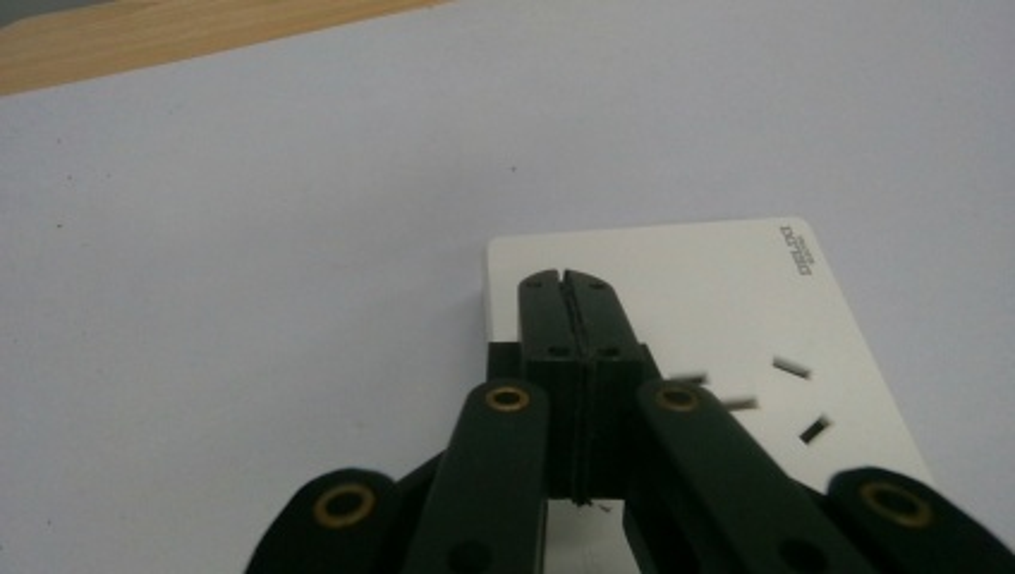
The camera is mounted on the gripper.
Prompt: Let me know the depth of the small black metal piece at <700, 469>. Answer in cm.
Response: Around 7.0 centimetres.

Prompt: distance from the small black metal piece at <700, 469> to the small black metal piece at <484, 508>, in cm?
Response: 3.0 centimetres

